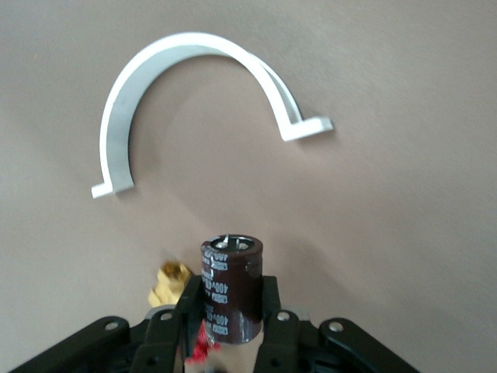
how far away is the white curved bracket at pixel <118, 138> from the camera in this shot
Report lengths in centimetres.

About 24.8 cm

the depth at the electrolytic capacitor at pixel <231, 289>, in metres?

About 0.133 m

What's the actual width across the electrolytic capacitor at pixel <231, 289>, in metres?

About 0.027 m

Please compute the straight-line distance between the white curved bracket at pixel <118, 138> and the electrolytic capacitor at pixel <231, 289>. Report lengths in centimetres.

About 17.6 cm

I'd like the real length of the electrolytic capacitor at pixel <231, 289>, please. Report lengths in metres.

About 0.050 m

